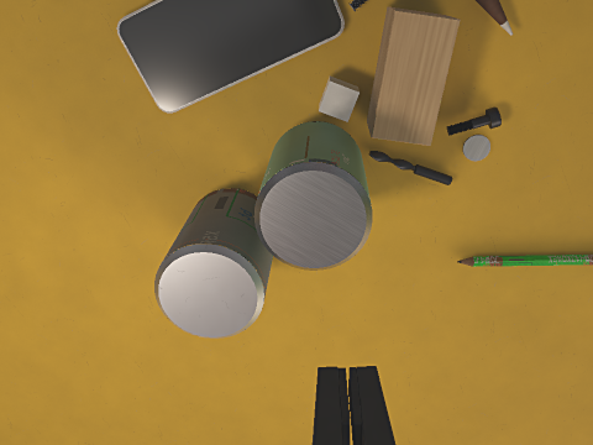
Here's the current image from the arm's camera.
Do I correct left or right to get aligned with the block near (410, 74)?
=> Right.
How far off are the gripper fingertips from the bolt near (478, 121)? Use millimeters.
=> 288 mm.
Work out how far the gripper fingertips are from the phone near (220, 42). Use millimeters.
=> 292 mm.
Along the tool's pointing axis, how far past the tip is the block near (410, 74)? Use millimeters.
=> 229 mm.
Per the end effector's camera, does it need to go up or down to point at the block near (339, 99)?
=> Up.
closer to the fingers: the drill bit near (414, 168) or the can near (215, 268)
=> The can.
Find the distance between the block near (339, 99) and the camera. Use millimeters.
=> 385 mm.
